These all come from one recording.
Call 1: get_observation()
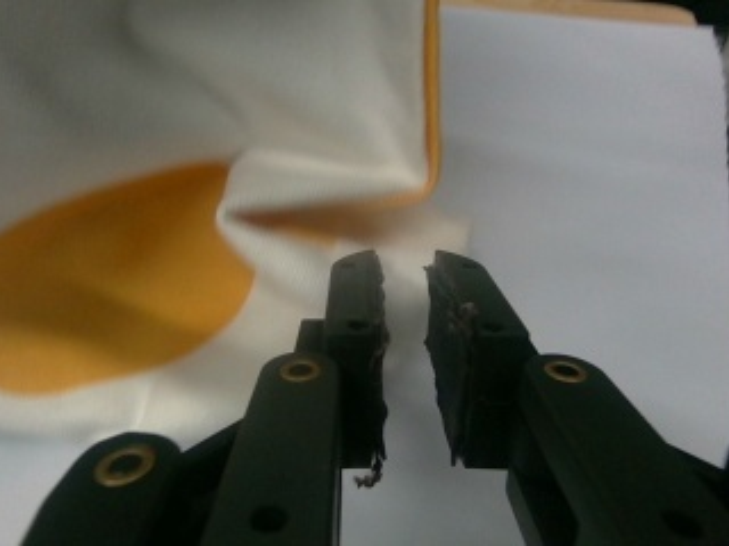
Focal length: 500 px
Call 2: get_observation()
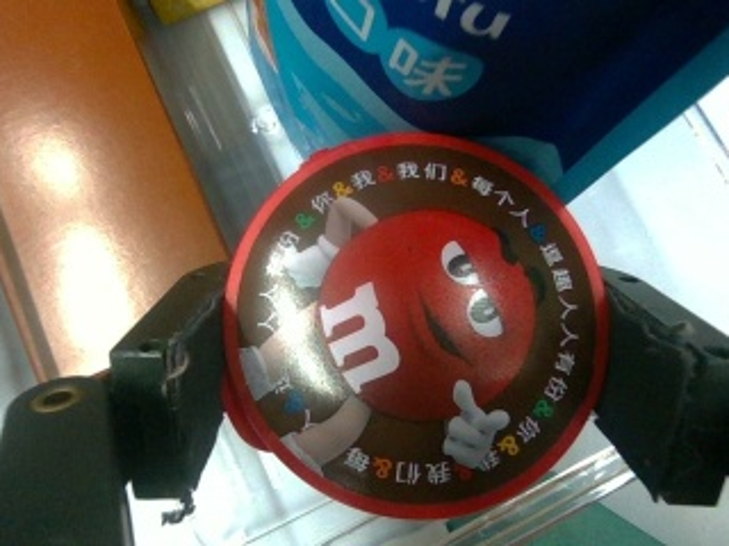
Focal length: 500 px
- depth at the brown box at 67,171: 4.4 inches
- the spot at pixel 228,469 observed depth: 6.2 inches
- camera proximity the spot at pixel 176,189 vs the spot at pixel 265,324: the spot at pixel 265,324
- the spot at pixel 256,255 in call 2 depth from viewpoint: 3.4 inches
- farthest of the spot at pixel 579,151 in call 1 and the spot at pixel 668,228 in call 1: the spot at pixel 579,151 in call 1
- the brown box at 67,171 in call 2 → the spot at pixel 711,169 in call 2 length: 8.5 inches
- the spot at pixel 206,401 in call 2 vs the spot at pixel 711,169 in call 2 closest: the spot at pixel 206,401 in call 2
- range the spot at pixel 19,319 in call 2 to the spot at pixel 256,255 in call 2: 2.4 inches
